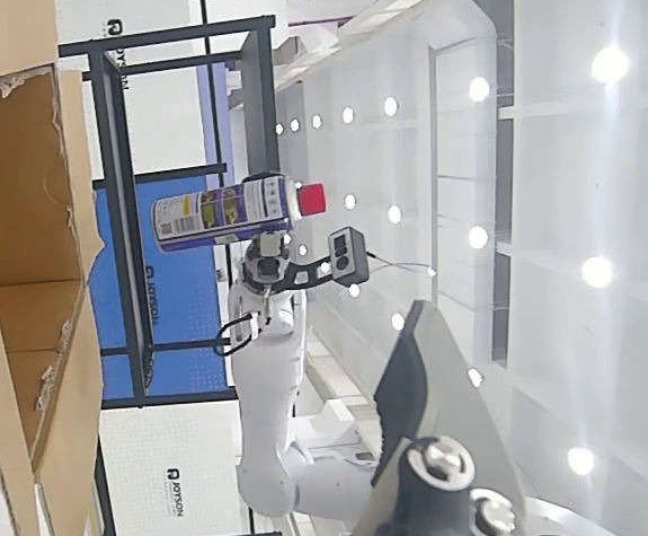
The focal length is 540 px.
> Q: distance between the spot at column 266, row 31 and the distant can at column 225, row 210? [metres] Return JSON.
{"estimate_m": 0.612}
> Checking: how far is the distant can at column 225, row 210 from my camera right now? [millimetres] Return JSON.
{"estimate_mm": 602}
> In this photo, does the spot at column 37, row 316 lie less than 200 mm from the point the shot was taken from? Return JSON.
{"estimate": false}
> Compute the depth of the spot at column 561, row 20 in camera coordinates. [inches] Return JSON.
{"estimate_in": 197.0}
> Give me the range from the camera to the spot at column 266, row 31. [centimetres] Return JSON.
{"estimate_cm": 107.0}
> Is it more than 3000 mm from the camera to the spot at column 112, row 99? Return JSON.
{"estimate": false}
